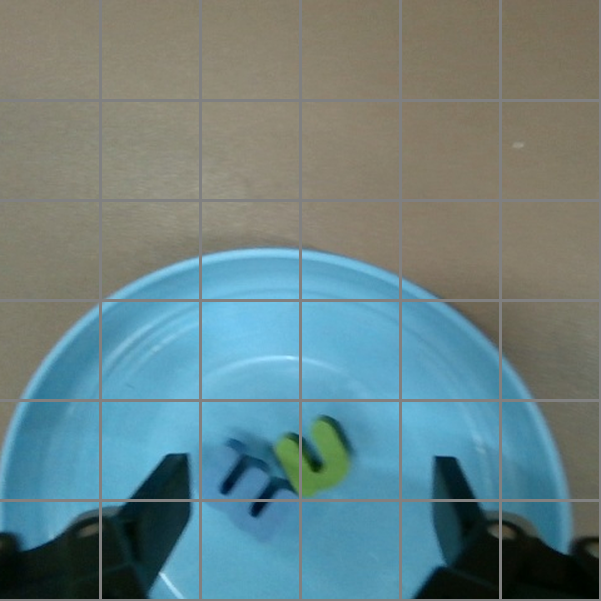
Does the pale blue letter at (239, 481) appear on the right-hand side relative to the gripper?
no
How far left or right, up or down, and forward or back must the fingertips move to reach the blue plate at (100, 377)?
8 centimeters to the left; 3 centimeters up; 2 centimeters forward
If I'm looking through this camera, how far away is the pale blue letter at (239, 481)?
18 centimeters
